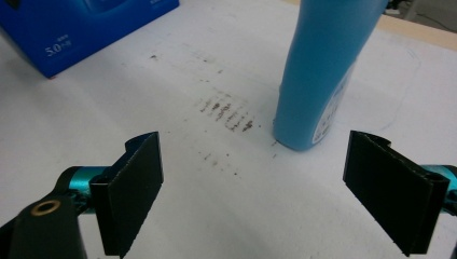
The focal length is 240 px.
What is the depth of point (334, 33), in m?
0.137
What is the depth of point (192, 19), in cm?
39.1
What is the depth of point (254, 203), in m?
0.199
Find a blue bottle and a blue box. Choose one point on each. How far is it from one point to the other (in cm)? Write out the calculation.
Blue bottle: at (336, 22), depth ~ 13.1 cm
Blue box: at (60, 29), depth ~ 29.6 cm
Gap across the image ~ 28.3 cm
Depth gap = 29.6 - 13.1 = 16.5 cm
Total distance = sqrt(gap across the image**2 + depth gap**2) = sqrt(28.3**2 + 16.5**2) = 32.8 cm
